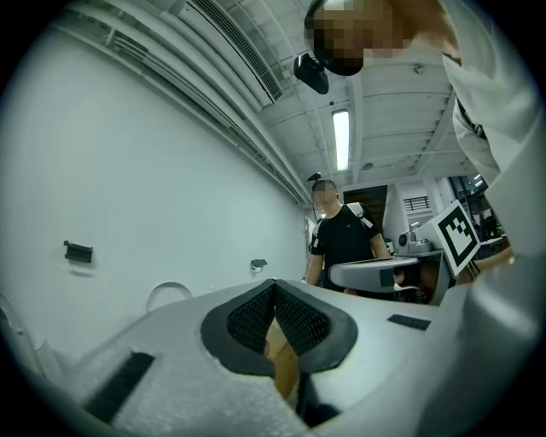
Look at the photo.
For the log: distance between the spot at pixel (232, 206) and the spot at pixel (199, 190)? Report lengths in m.

0.44

Distance to the spot at pixel (264, 232) exceeds distance to the spot at pixel (232, 206) by how much? Report lengths in m.

0.53

Which is nearest the camera out of the spot at pixel (199, 190) and the spot at pixel (363, 282)?

spot at pixel (363, 282)

How far is the spot at pixel (273, 218) from me, looking through this camera? Report lengths in m.

2.32

How far away does the spot at pixel (377, 160) sit from the point where this was shot? Report lengths in m.

1.94

Along the viewing direction, how far away is the spot at pixel (362, 158)? Report lengths in m.

2.00

